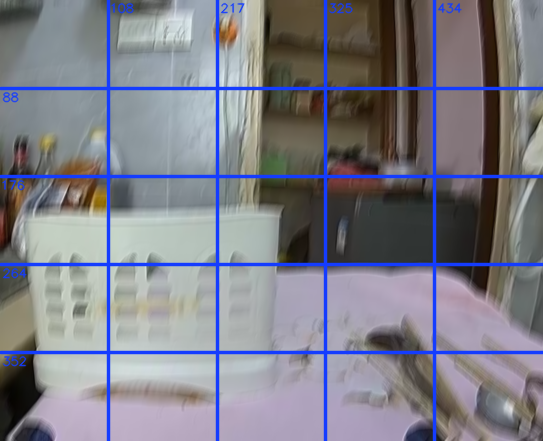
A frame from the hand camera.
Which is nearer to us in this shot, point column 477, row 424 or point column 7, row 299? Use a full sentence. Checking point column 477, row 424 against point column 7, row 299, the one with less depth is point column 477, row 424.
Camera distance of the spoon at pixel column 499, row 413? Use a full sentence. The image puts the spoon at pixel column 499, row 413 at a depth of 258 millimetres.
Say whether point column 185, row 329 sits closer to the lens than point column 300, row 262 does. yep
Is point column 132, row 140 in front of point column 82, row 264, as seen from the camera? nope
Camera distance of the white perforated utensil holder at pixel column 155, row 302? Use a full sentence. The white perforated utensil holder at pixel column 155, row 302 lies at roughly 275 millimetres from the camera.
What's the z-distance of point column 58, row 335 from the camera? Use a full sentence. Judging by eye, point column 58, row 335 is 274 millimetres from the camera.
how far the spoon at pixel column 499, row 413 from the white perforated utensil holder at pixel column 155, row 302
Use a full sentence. The distance separating the spoon at pixel column 499, row 413 and the white perforated utensil holder at pixel column 155, row 302 is roughly 252 millimetres.
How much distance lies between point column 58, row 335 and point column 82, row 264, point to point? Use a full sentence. The 3D distance between point column 58, row 335 and point column 82, row 264 comes to 58 millimetres.
